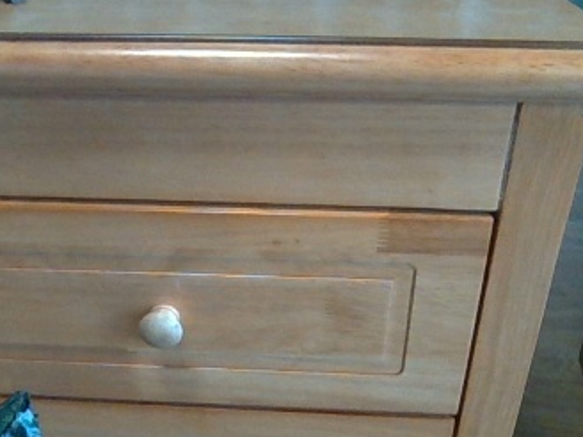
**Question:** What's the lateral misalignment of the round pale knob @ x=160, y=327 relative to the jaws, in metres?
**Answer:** Roughly 0.063 m left for the round pale knob @ x=160, y=327.

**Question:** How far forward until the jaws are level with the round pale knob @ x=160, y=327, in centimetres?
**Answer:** Roughly 25.6 cm.

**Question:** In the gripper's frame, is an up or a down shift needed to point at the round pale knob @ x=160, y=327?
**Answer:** For pointing at the round pale knob @ x=160, y=327, the required vertical shift in gripper coordinates is down.

